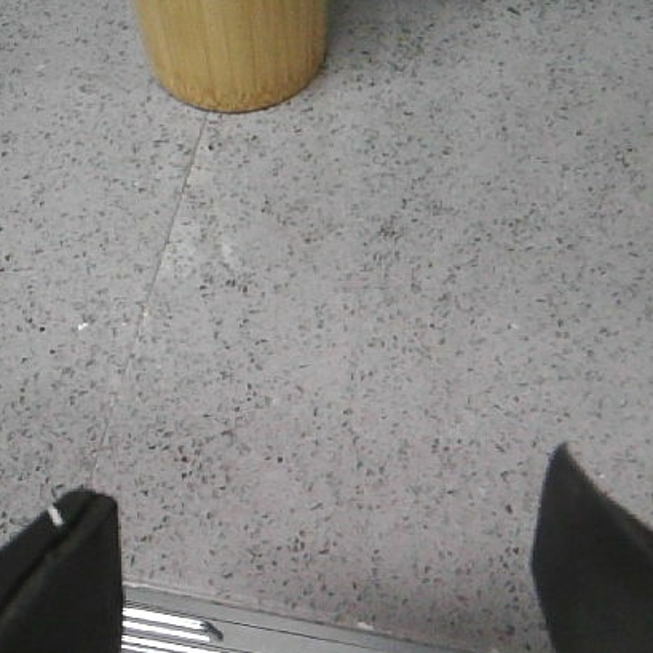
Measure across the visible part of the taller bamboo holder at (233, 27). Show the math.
Physical span ~ 7.3 cm
Opposite edges: (144, 35), (324, 35)
Span in the image = 324 - 144 = 180 px
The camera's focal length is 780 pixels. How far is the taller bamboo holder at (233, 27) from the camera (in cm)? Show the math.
Depth = focal length * physical span / span in the image = 780 * 7.3 / 180 = 31.6 cm
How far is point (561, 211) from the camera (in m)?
0.308
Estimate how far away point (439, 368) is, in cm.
27.8
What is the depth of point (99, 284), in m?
0.297
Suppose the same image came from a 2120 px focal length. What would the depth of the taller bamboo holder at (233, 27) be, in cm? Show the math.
Depth = focal length * physical span / span in the image = 2120 * 7.3 / 180 = 86.0 cm
